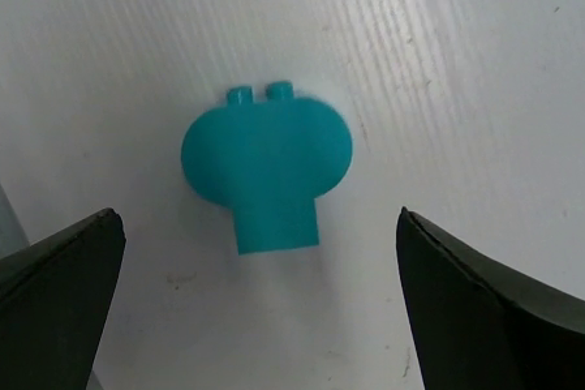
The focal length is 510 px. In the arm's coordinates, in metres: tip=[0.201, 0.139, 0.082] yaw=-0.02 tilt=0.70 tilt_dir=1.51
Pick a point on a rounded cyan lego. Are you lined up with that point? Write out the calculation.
Rounded cyan lego: pixel (267, 161)
Spot straight below the gripper: (259, 188)
Gap right in the picture ~ 0.003 m
Gap up in the picture ~ 0.010 m
Picture right, in the arm's axes = (cos(yaw), sin(yaw)) = (cos(-0.02), sin(-0.02)) = (1.000, -0.020)
Picture up, in the arm's axes = (-sin(yaw), cos(yaw)) = (0.020, 1.000)
Move = gap right * picture right + gap up * picture up = 0.003 * (1.000, -0.020) + 0.010 * (0.020, 1.000) = (0.003, 0.010) m
New position = tip + move = (0.201, 0.139) + (0.003, 0.010) = (0.204, 0.149) m
Distance to move = sqrt(0.003**2 + 0.010**2) = 0.010 m
Lined up (within 0.02 m)? 0.010 < 0.02, so yes
